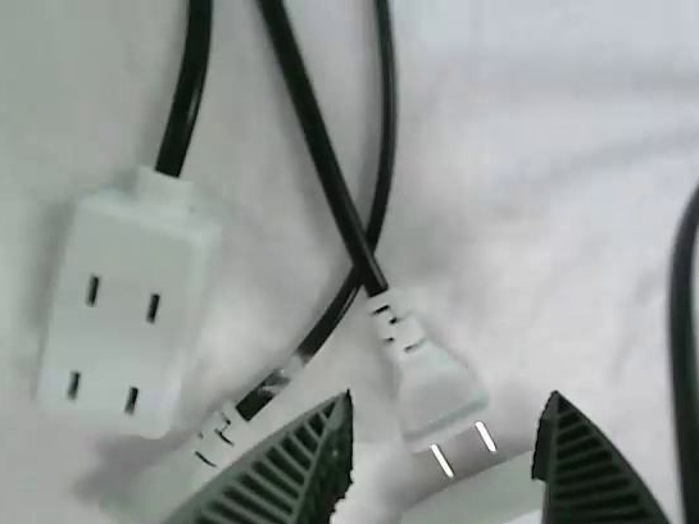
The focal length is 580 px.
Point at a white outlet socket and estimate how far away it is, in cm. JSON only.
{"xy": [123, 309], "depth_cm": 12.6}
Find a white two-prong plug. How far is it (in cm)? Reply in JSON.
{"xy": [427, 386], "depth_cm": 14.7}
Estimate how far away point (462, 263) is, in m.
0.144
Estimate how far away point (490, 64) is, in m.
0.134
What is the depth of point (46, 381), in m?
0.130
